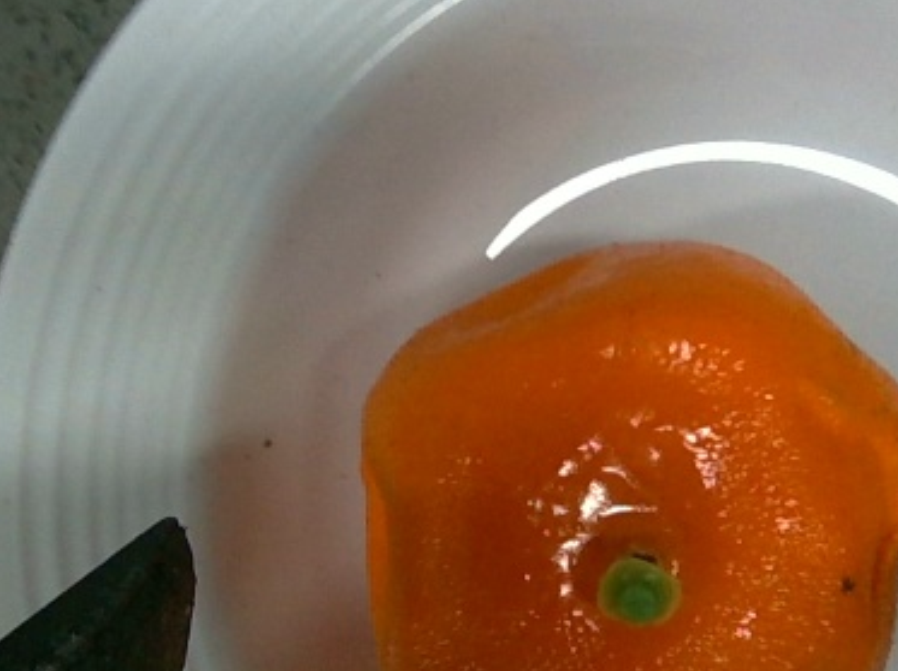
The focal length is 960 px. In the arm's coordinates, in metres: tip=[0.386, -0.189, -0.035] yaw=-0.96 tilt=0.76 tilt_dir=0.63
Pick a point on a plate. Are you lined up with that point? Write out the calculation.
Plate: pixel (143, 272)
Where the gripper would land if lowered straight down: (587, 558)
Offset right in the image ≈ -0.061 m
Offset up in the image ≈ 0.040 m
Image right, in the arm's axes = (cos(yaw), sin(yaw)) = (cos(-0.96), sin(-0.96)) = (0.574, -0.819)
Image up, in the arm's axes = (-sin(yaw), cos(yaw)) = (0.819, 0.574)
Move = offset right × image right + offset up × image up = -0.061 × (0.574, -0.819) + 0.040 × (0.819, 0.574) = (-0.002, 0.073) m
New position = tip + move = (0.386, -0.189) + (-0.002, 0.073) = (0.384, -0.116) m
Length of the move = √((-0.002)² + 0.073²) = 0.073 m
Lined up (within 0.02 m)? 0.073 ≥ 0.02, so no
